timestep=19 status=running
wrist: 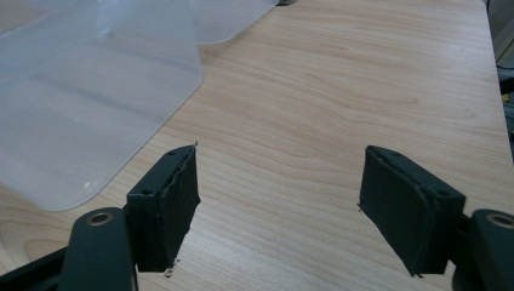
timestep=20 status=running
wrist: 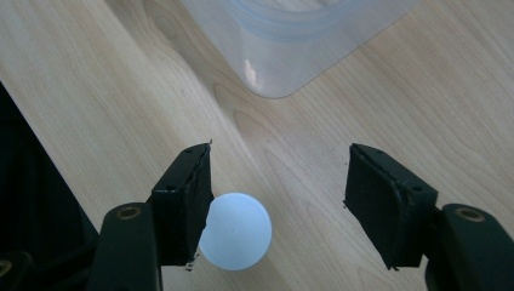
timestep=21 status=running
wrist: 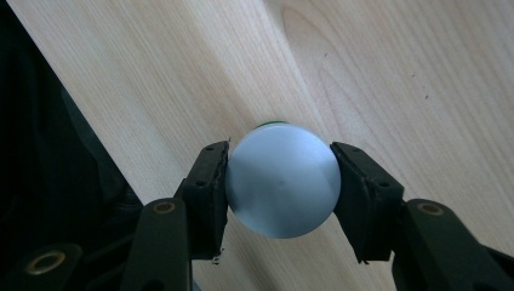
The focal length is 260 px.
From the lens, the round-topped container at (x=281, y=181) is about 85 millimeters away.
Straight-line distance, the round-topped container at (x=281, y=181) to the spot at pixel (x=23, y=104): 230 millimeters.
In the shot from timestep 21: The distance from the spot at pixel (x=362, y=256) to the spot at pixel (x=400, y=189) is 23 millimeters.
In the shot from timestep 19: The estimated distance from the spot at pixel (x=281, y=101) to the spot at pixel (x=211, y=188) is 101 millimeters.
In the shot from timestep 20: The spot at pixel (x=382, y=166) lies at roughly 81 millimeters from the camera.
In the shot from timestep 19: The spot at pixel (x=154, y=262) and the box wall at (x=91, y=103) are 125 millimeters apart.
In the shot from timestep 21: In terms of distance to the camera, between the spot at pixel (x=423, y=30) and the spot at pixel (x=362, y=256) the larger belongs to the spot at pixel (x=423, y=30).
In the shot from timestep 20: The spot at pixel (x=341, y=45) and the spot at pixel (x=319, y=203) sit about 120 millimeters from each other.
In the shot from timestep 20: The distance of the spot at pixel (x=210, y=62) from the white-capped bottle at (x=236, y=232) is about 137 millimeters.
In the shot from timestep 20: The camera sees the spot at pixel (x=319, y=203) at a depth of 195 millimeters.
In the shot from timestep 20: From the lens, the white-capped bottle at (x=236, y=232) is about 141 millimeters away.
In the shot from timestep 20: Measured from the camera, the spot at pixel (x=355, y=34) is 201 millimeters away.
